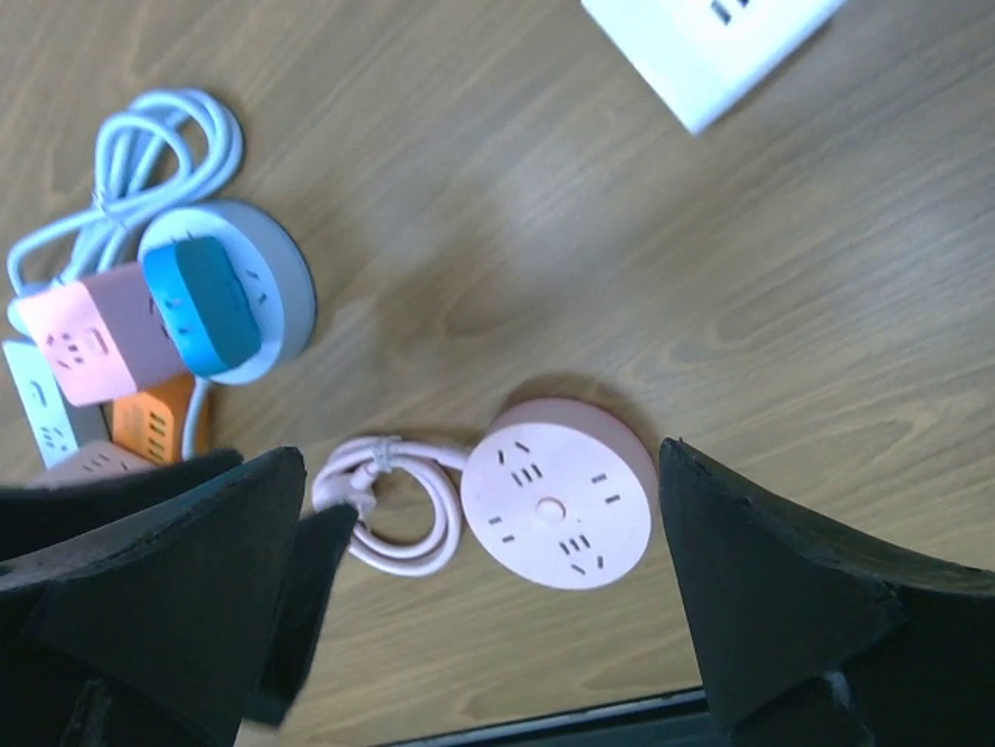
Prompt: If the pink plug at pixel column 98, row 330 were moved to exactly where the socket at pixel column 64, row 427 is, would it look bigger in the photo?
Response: No.

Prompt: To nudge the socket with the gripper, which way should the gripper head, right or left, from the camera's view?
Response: Left.

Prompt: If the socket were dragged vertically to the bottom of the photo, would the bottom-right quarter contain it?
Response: No.

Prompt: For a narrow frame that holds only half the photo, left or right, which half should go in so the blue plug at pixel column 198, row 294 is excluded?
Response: Right.

